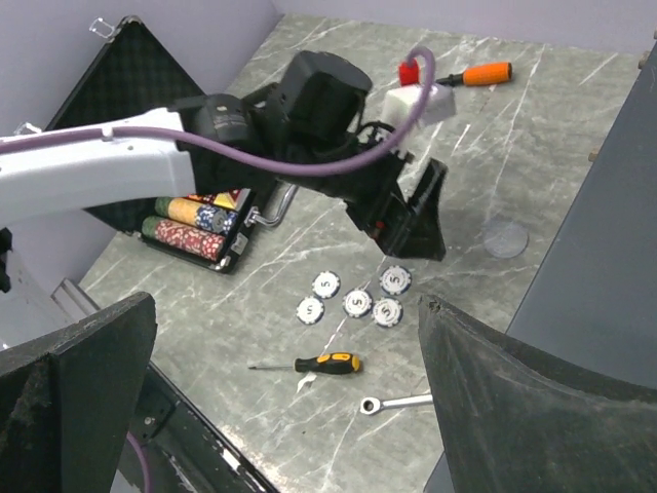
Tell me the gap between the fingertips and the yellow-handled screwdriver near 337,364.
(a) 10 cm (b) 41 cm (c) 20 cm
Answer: b
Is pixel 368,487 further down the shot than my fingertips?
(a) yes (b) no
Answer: a
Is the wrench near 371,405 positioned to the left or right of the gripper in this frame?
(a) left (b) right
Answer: b
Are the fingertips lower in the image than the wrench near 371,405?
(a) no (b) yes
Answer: a
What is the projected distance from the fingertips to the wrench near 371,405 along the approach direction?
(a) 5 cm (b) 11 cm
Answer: b
